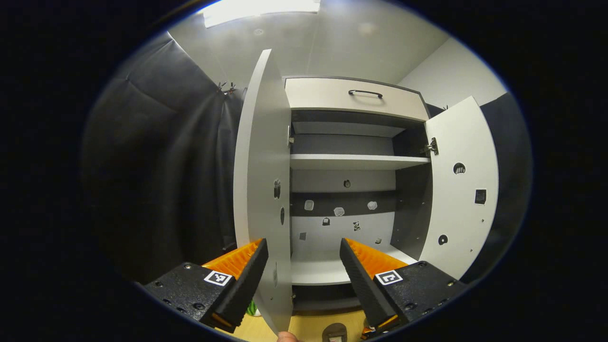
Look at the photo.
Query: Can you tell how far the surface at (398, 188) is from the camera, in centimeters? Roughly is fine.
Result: around 63cm
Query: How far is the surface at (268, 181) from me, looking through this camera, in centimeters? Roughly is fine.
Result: around 20cm
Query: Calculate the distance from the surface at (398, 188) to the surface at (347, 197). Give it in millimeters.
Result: around 262mm
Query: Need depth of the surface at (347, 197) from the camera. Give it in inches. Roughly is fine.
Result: around 26in
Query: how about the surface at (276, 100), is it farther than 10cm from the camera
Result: yes
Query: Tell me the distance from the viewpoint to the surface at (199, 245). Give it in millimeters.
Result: around 506mm
